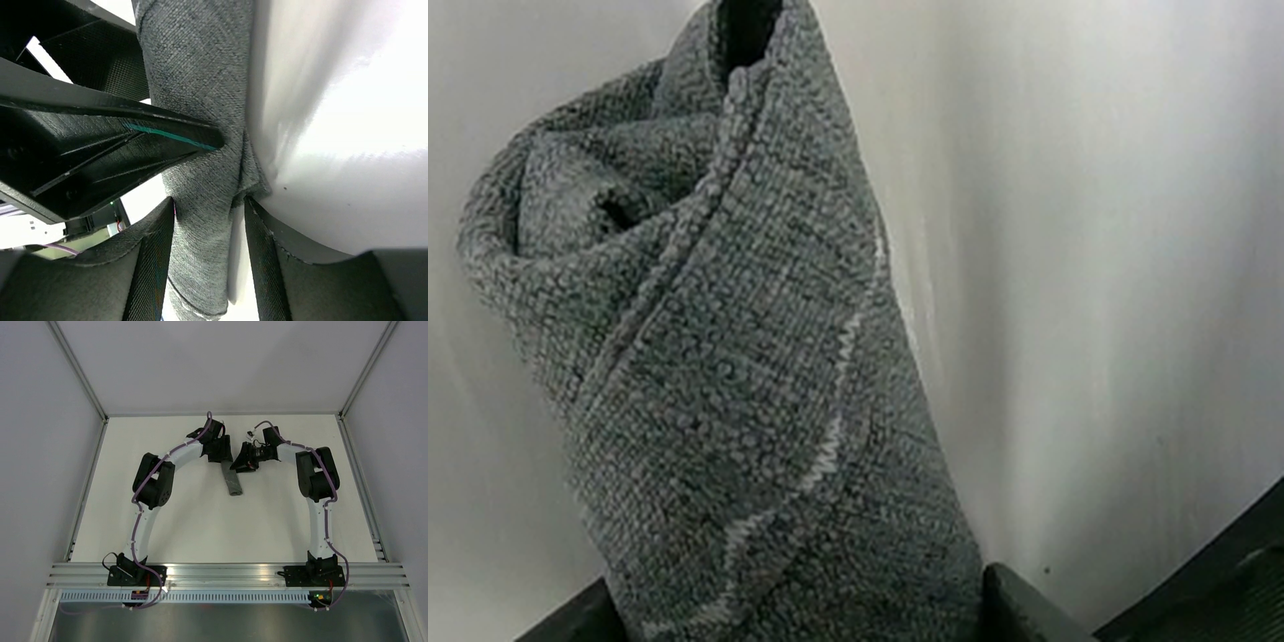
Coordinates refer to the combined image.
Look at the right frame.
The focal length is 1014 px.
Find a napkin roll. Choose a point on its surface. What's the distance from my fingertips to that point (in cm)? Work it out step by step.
Where the fingertips would meet: pixel (782, 577), depth ≈ 14.9 cm
Napkin roll: pixel (742, 414), depth ≈ 10.8 cm
Forward = object depth − fingertip depth = 10.8 − 14.9 = -4.1 cm
Right of the fingertips ≈ -0.4 cm
Down from the fingertips ≈ -2.3 cm
Total distance = √(forward² + right² + down²) = √((-4.1)² + (-0.4)² + (-2.3)²) = 4.7 cm
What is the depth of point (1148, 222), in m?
0.170
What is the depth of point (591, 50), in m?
0.126
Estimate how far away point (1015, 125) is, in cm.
15.4
